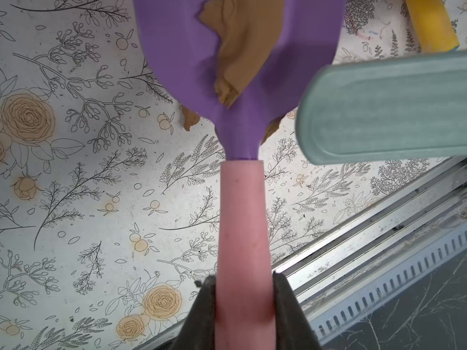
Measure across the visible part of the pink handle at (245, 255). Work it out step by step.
Real span ≈ 1.9 cm
Edges: (218, 255), (270, 255)
Span in the image = 270 − 218 = 52 px
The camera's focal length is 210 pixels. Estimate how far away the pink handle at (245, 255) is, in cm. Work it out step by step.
Depth = focal length × real span / span in the image = 210 × 1.9 / 52 = 7.7 cm
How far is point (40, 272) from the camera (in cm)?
19.7
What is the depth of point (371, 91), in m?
0.07
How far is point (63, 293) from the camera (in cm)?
20.4
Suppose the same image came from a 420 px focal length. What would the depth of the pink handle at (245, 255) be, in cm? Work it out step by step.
Depth = focal length × real span / span in the image = 420 × 1.9 / 52 = 15.3 cm
